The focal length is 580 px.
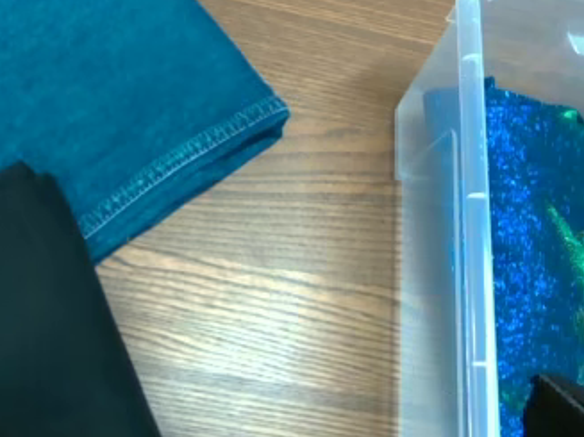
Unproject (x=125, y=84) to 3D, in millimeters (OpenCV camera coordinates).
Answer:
(-103, -83, 348)

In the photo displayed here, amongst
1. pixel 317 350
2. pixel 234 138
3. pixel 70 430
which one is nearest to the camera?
pixel 70 430

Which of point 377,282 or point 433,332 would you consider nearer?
point 433,332

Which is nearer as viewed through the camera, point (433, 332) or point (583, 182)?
point (433, 332)

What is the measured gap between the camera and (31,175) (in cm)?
29.2

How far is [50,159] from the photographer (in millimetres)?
324

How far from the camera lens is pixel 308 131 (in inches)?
17.12

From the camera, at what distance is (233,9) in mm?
451

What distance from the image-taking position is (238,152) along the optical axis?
38.8 centimetres

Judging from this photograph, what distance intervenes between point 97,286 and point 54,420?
68 mm

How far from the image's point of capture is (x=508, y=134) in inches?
16.01

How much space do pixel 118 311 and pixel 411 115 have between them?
24.2 centimetres

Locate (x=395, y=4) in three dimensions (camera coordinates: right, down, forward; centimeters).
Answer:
(8.7, -18.3, 49.3)

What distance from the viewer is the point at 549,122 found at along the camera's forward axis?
418mm

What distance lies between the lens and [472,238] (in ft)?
0.85

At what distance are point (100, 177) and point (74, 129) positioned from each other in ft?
0.11

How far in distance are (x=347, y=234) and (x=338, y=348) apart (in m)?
0.08

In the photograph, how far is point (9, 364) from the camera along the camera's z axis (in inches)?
10.85

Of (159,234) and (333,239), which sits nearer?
(159,234)

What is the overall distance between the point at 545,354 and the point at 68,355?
0.912ft

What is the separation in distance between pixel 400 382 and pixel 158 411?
6.26 inches

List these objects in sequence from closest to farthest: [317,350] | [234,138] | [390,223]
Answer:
1. [234,138]
2. [317,350]
3. [390,223]

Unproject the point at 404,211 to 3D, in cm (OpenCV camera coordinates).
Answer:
(7.9, -0.6, 42.6)
